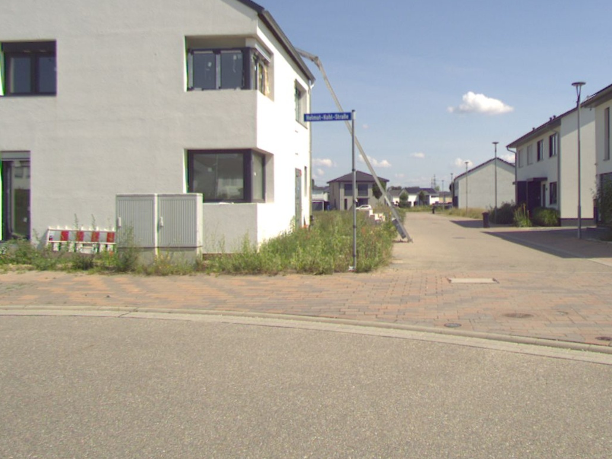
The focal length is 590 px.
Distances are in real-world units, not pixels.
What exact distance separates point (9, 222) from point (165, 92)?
5383 mm

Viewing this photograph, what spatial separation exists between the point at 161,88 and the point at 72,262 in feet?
15.9

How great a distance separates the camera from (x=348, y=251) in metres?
12.8

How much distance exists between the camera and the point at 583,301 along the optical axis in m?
7.54

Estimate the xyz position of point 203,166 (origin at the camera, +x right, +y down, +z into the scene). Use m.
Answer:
(-2.60, -1.60, 15.55)

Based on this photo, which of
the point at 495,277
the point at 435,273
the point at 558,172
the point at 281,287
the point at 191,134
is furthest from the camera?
the point at 558,172

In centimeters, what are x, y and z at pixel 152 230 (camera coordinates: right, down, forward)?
(-278, 1, 1124)

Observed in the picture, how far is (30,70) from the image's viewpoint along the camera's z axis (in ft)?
64.2

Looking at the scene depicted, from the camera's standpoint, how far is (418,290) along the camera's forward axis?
874 centimetres

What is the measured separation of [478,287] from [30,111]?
12.5m

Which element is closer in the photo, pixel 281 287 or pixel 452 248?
pixel 281 287

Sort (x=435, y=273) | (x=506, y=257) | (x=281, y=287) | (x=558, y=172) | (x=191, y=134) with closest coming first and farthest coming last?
(x=281, y=287) → (x=435, y=273) → (x=506, y=257) → (x=191, y=134) → (x=558, y=172)

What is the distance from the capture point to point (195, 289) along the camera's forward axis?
31.2ft

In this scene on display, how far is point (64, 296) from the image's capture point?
9.03 meters

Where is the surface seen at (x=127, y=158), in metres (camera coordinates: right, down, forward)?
(-4.50, -1.78, 15.49)

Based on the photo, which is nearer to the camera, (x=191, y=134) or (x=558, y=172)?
(x=191, y=134)

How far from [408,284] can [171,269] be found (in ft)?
14.5

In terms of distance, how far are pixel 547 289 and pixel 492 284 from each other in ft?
2.95

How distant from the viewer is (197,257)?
36.9ft

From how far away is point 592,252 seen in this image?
49.3ft

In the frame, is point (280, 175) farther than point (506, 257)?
Yes

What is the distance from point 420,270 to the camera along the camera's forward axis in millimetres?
11199

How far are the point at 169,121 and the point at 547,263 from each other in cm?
971
